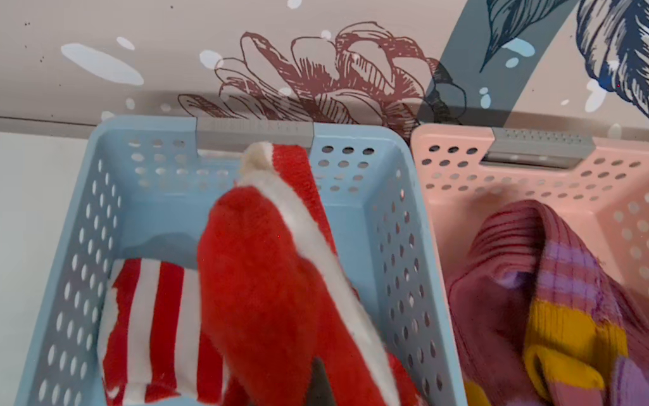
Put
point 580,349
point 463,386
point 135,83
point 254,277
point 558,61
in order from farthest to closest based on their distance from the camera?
point 558,61 > point 135,83 > point 580,349 > point 463,386 > point 254,277

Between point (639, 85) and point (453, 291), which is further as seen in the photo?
point (639, 85)

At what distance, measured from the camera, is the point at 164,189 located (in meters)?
0.319

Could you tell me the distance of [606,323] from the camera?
1.050ft

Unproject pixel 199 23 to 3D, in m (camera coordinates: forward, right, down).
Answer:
(0.304, -0.096, -0.129)

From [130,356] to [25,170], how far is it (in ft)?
0.589

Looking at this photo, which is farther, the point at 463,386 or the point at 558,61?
the point at 558,61

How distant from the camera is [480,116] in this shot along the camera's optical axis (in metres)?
0.412

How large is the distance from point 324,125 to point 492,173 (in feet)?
0.489

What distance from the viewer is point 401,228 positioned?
296 mm

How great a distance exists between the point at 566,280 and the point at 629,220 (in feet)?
0.385

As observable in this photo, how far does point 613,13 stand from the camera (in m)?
0.333

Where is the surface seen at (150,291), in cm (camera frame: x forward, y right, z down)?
(27.4, -11.2, 5.1)

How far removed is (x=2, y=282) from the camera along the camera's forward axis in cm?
28.6

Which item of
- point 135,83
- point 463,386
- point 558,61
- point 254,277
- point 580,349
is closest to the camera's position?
point 254,277

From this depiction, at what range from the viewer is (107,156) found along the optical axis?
27.1 cm

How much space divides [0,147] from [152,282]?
18.5 cm

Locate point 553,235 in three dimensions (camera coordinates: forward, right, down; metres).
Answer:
(0.314, 0.153, 0.018)

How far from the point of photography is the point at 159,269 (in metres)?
0.281

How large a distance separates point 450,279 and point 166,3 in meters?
0.282

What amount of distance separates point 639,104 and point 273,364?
464 millimetres

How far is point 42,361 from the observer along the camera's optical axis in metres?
0.205

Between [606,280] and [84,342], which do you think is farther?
[606,280]
